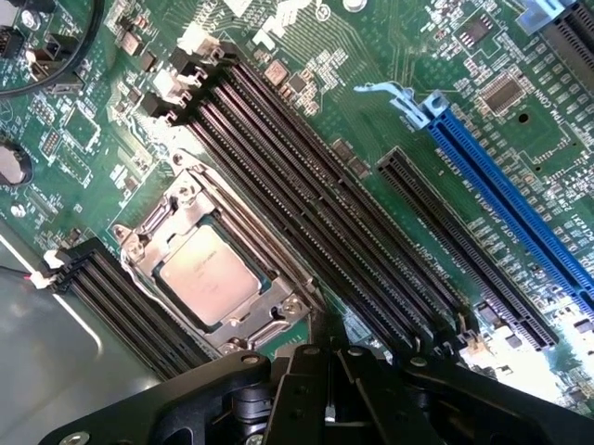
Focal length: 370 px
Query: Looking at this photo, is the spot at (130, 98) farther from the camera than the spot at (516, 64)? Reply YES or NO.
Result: YES.
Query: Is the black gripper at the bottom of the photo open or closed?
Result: The gripper looks closed, with its fingers together.
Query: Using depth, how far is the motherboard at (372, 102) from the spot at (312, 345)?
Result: About 0.09 metres.
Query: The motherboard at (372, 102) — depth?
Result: About 0.13 metres.
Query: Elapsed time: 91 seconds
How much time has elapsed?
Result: 91 seconds
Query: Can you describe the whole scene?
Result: A green circuit board fills most of the view, with a square metal-topped processor in its socket and rows of long dark slots on both sides of it. A blue slot and a black slot sit toward the right, and a grey metal surface shows at the lower left. A black robot gripper reaches in from the bottom edge.
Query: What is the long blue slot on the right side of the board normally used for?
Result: Plugging in an expansion card
